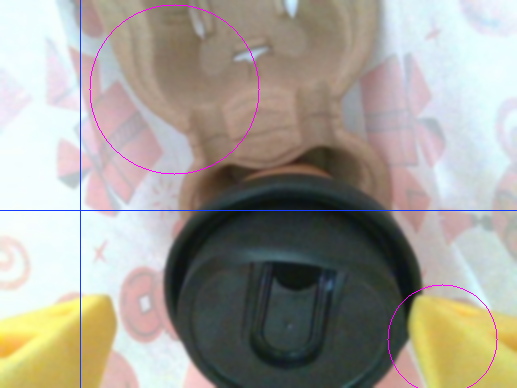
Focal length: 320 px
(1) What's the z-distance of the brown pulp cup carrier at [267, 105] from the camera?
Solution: Close to 139 millimetres.
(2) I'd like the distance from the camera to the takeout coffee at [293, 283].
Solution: 98 millimetres, roughly.
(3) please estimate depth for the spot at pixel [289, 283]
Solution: I'd say 98 millimetres.
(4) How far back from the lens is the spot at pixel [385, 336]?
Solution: Close to 100 millimetres.
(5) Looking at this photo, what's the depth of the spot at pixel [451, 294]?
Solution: Somewhere near 212 millimetres.
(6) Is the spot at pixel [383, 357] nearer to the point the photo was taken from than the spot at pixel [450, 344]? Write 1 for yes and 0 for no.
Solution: 0
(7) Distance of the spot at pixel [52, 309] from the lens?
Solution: About 81 millimetres.
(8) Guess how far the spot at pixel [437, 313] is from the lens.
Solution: Roughly 80 millimetres from the viewpoint.
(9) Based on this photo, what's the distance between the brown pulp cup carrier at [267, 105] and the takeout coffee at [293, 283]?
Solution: Close to 78 millimetres.
